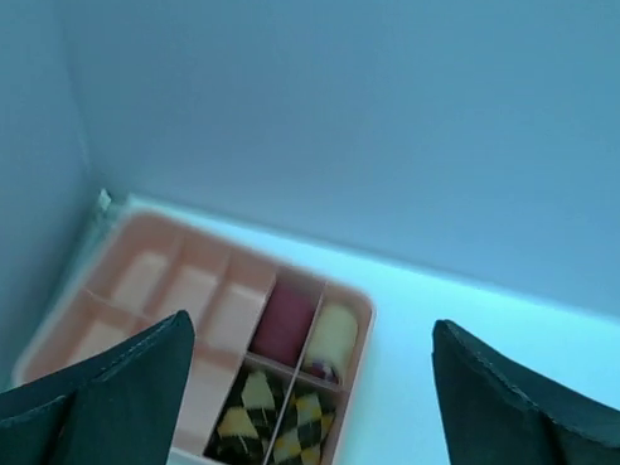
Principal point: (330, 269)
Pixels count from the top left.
[request] Taking the camera as the origin, where is the socks? Express it as x, y, z in centimetres along x right, y up, z backward.
[reply] [-8.7, -15.1, -49.9]
